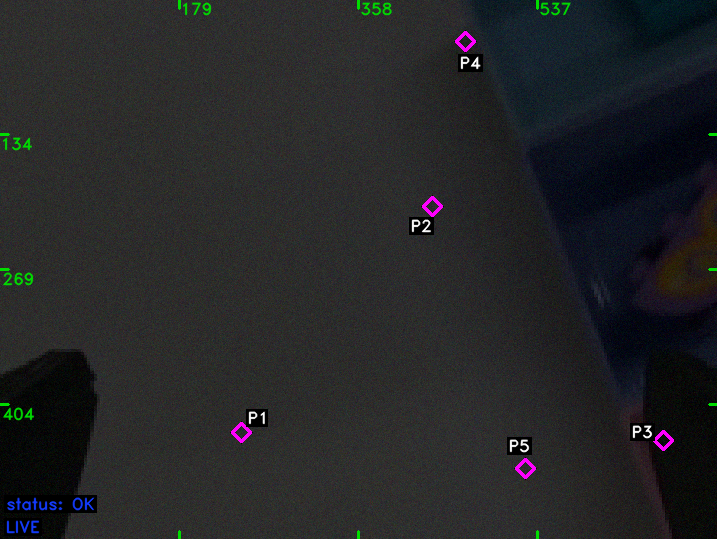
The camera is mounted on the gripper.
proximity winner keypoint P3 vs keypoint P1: keypoint P3
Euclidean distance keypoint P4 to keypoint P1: 164 millimetres
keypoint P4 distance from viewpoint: 334 millimetres
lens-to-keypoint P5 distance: 308 millimetres
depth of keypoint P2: 331 millimetres
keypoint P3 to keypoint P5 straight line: 175 millimetres
